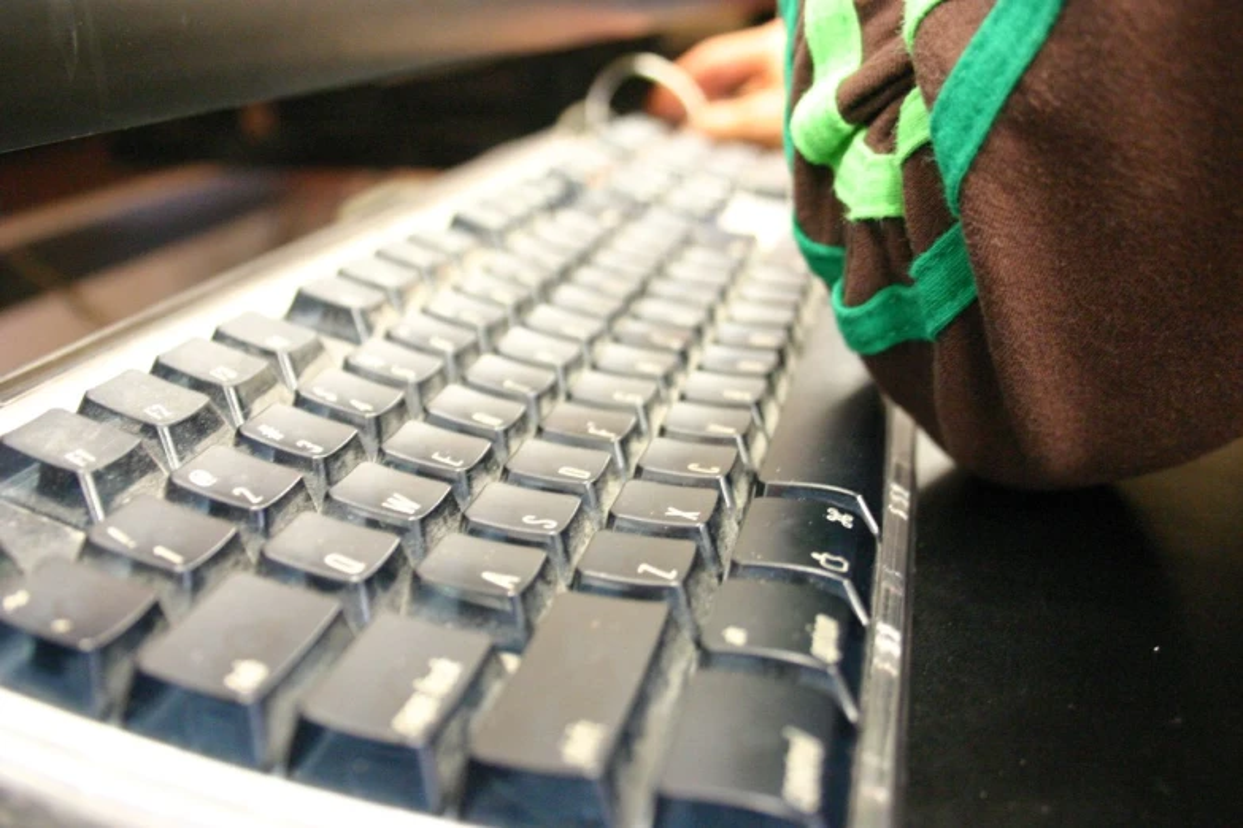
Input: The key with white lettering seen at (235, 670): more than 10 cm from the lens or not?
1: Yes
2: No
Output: 1: Yes
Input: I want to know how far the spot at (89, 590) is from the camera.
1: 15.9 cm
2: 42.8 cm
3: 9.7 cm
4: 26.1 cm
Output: 1: 15.9 cm
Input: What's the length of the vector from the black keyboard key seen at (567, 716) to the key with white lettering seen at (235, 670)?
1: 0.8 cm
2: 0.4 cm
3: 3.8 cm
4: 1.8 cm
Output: 3: 3.8 cm
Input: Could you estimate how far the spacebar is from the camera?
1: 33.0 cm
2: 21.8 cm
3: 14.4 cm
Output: 2: 21.8 cm
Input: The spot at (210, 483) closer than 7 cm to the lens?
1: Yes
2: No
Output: 2: No
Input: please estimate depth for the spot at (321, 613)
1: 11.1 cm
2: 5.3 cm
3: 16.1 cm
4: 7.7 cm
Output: 3: 16.1 cm
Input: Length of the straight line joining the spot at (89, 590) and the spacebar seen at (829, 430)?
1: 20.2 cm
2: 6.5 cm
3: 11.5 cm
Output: 3: 11.5 cm
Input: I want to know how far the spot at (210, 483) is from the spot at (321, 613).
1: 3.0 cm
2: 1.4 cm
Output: 1: 3.0 cm
